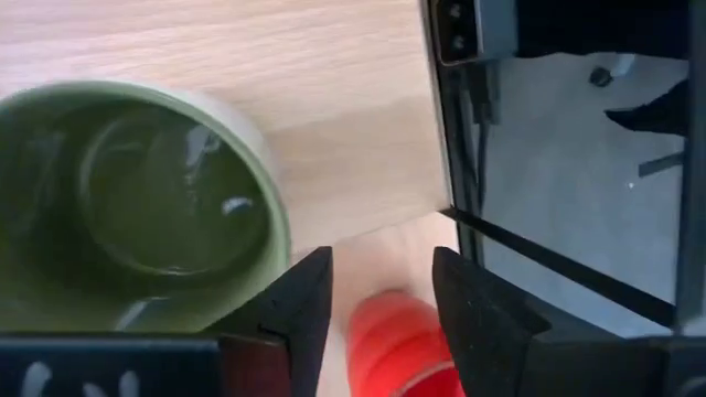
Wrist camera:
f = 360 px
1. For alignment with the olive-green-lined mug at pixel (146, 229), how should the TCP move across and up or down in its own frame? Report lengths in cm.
Move the gripper 11.8 cm left and 2.1 cm down.
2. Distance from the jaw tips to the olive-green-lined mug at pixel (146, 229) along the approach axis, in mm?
Looks like 70 mm.
